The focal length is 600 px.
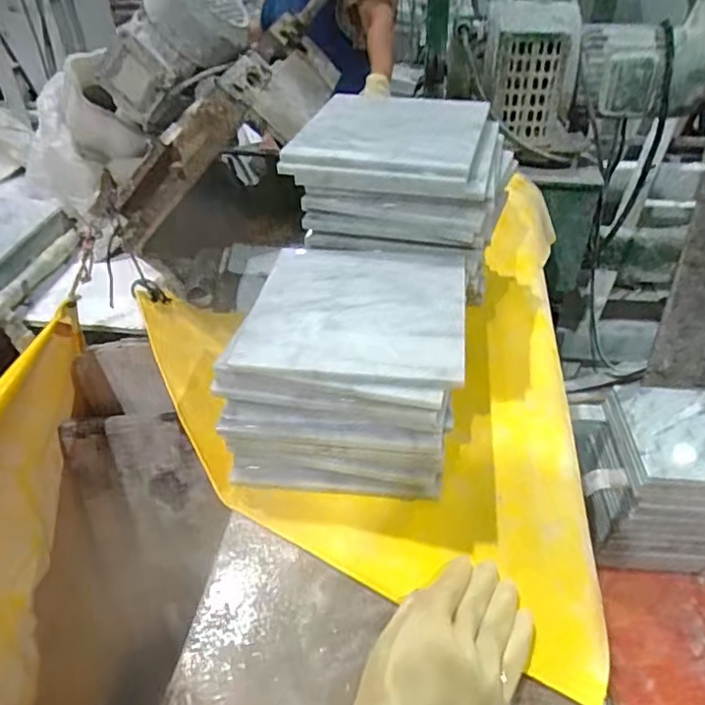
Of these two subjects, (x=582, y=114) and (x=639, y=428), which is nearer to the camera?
(x=639, y=428)

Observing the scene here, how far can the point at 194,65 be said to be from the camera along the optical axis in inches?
36.91

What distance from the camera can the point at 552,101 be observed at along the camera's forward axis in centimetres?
109.0

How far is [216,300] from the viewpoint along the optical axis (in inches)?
35.67

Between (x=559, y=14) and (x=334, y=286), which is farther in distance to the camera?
(x=559, y=14)

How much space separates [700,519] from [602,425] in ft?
0.725

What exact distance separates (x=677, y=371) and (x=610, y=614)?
818 millimetres

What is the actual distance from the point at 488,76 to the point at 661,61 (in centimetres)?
30.1

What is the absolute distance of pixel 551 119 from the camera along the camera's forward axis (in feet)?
3.649

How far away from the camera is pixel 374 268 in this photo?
628mm

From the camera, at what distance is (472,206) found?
2.028 feet

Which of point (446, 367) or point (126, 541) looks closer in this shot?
point (446, 367)

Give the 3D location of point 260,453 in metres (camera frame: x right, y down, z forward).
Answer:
(-0.085, 0.093, 0.551)

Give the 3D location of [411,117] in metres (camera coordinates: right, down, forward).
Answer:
(0.070, -0.278, 0.705)

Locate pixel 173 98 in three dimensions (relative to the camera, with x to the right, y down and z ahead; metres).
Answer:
(-0.280, -0.397, 0.931)

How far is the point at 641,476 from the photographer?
3.041 ft

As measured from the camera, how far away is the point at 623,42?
110.5cm

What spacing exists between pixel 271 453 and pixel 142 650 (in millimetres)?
738

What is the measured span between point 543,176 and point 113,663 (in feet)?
3.972

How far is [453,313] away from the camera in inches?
21.96

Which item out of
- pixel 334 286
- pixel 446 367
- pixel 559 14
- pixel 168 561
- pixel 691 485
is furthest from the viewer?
pixel 559 14

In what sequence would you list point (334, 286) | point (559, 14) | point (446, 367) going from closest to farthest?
point (446, 367)
point (334, 286)
point (559, 14)

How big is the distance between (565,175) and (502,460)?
79.3cm
